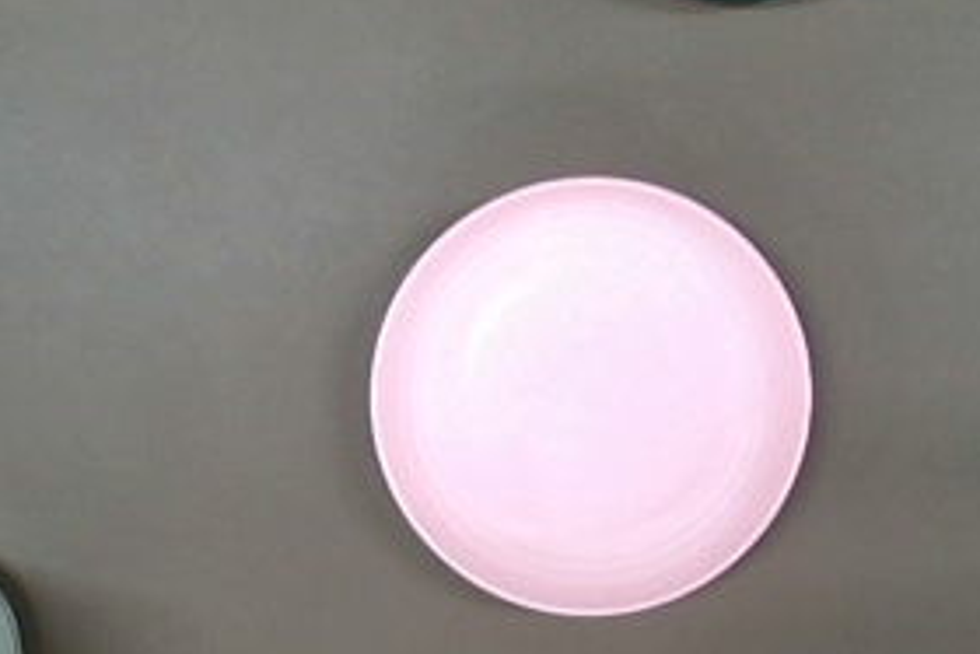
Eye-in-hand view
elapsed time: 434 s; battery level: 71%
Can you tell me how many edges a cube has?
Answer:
A cube has 12 edges.
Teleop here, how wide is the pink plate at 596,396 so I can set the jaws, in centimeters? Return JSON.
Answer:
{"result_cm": 20.3}
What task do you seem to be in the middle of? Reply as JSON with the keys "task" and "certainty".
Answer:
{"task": "possibly approaching or looking over tableware on a flat surface", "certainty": "low"}
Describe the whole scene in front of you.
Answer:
I'm looking down at a plain grey-brown surface with a round, shallow pink dish on it. Small parts of darker objects show at the top edge and in the bottom-left corner, but too little of them is visible to say what they are.
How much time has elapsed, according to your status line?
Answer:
434 seconds
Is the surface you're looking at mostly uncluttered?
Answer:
Yes, it's mostly clear.
